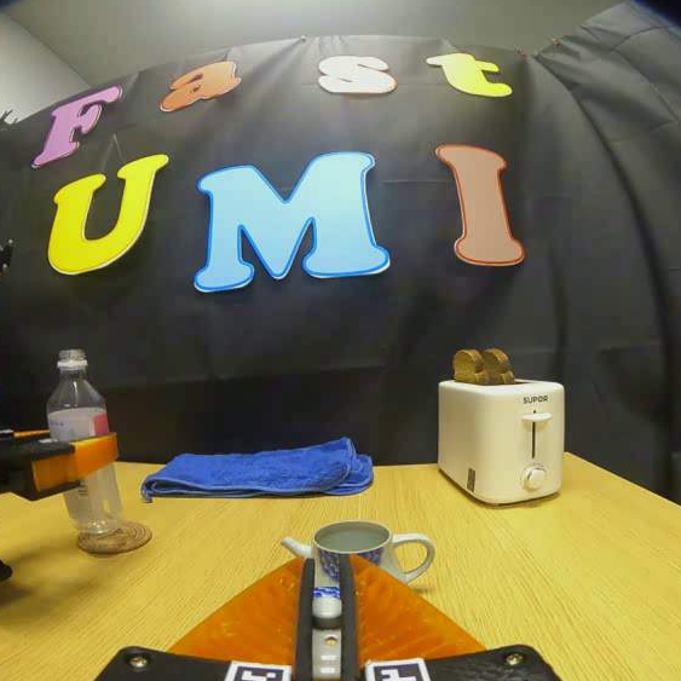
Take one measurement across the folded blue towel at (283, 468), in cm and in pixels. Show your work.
Actual size ~ 34.8 cm
Edge pixels: (155, 472), (372, 466)
Size in pixels = sqrt((372 - 155)**2 + (472 - 466)**2) = 217 px
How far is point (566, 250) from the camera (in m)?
0.63
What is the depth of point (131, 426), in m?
0.71
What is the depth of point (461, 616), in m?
0.23
